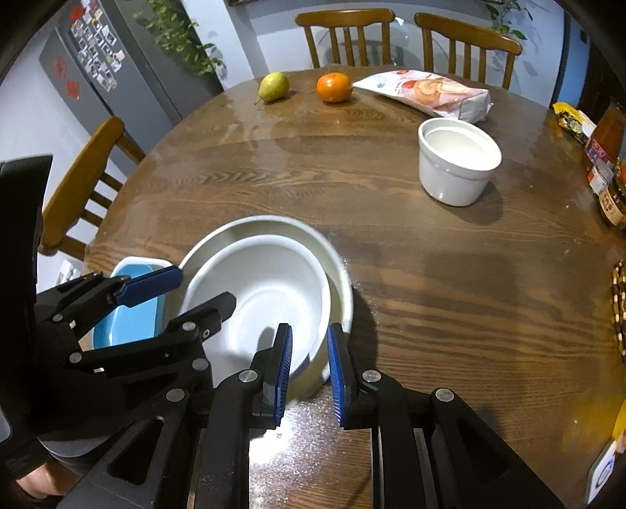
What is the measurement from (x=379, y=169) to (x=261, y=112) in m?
0.27

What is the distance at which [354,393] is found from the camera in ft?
0.24

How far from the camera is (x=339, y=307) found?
0.14m

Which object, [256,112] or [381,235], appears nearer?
[381,235]

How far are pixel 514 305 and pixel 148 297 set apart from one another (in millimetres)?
291

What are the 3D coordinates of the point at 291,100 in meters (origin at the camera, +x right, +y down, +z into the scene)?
(-0.035, -0.308, 0.367)

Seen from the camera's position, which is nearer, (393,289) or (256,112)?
(393,289)

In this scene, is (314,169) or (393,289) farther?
(314,169)

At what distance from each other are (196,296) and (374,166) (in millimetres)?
225

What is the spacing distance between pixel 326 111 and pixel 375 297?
30.4 cm

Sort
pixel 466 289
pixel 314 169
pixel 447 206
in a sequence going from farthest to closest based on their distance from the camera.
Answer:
pixel 314 169 → pixel 447 206 → pixel 466 289

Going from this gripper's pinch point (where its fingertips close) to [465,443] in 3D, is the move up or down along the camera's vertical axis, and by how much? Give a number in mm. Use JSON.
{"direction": "down", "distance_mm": 18}

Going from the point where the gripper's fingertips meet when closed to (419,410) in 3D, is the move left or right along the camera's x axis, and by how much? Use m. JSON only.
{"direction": "right", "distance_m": 0.035}

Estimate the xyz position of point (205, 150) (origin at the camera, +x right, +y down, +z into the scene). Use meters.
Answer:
(-0.181, -0.202, 0.350)

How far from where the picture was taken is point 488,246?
0.18 metres

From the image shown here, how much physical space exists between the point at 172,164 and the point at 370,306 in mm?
412

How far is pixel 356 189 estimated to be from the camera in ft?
0.79

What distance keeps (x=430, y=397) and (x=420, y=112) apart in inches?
14.98

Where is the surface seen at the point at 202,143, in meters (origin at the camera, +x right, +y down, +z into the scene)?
(-0.197, -0.228, 0.366)

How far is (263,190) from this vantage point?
26.7 cm

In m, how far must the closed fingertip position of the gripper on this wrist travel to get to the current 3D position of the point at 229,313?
0.06

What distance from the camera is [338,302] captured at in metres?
0.14

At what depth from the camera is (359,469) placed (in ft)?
0.43

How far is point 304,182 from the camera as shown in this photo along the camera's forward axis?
26.0 cm

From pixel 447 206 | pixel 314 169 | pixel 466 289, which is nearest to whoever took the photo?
pixel 466 289

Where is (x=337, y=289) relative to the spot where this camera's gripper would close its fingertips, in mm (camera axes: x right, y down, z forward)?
(15, -24, 12)

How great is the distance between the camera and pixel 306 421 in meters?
0.16
